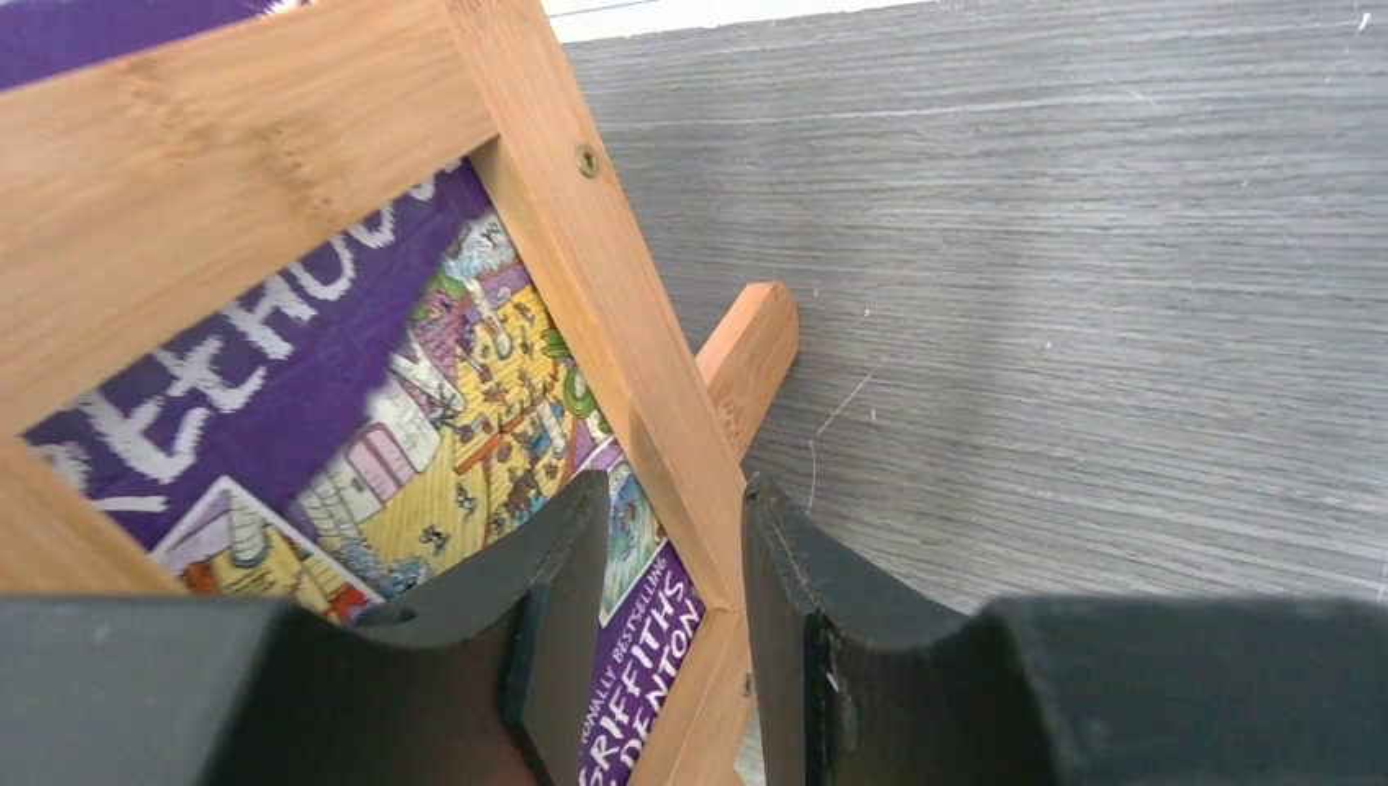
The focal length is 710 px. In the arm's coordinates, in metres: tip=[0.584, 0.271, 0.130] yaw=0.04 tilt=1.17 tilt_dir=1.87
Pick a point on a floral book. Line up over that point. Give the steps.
Floral book: at (349, 429)
Spot straight below the gripper: (838, 515)
Error right in the picture ≈ -0.028 m
Error up in the picture ≈ 0.006 m
Picture right, in the arm's axes = (cos(yaw), sin(yaw)) = (cos(0.04), sin(0.04)) = (0.999, 0.040)
Picture up, in the arm's axes = (-sin(yaw), cos(yaw)) = (-0.040, 0.999)
Move = error right × picture right + error up × picture up = -0.028 × (0.999, 0.040) + 0.006 × (-0.040, 0.999) = (-0.028, 0.005) m
Target = tip + move = (0.584, 0.271) + (-0.028, 0.005) = (0.556, 0.276) m
Distance to move = √((-0.028)² + 0.005²) = 0.028 m
Lined up to begin with (within 0.02 m)? 0.028 ≥ 0.02, so no
